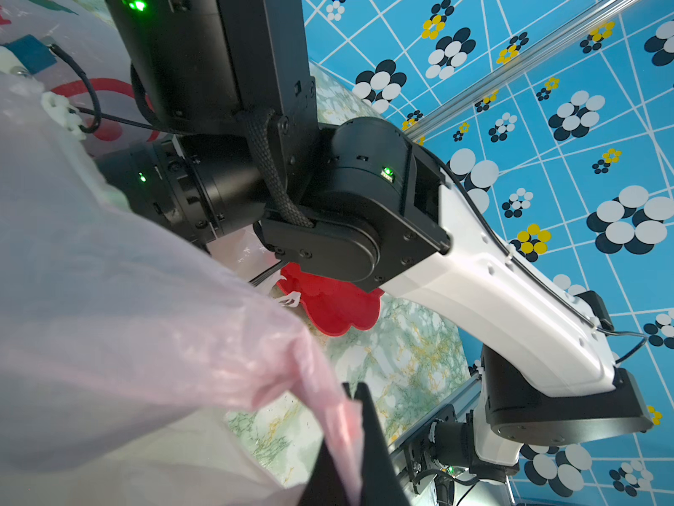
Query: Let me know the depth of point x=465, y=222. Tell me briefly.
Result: 165 mm from the camera.
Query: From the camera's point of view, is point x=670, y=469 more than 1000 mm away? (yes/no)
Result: no
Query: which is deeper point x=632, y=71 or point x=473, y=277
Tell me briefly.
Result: It's point x=632, y=71.
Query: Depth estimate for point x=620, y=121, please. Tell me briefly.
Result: The depth is 595 mm.
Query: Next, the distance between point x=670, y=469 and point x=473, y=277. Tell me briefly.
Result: Roughly 785 mm.
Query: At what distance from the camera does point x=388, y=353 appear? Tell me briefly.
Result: It's roughly 526 mm from the lens.
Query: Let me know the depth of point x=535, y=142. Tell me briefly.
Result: Approximately 708 mm.
